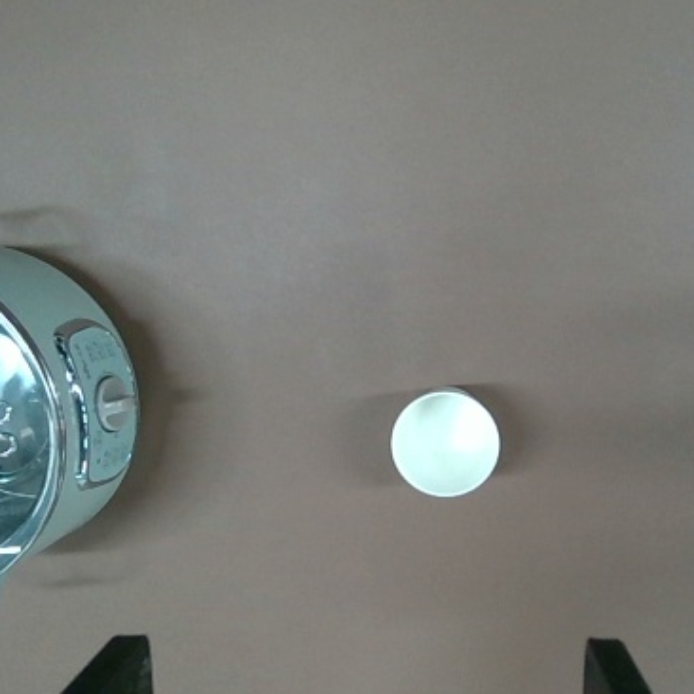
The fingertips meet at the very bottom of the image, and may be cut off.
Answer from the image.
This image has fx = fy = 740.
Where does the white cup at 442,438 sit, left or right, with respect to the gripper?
right
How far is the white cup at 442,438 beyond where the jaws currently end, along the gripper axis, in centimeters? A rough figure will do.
40
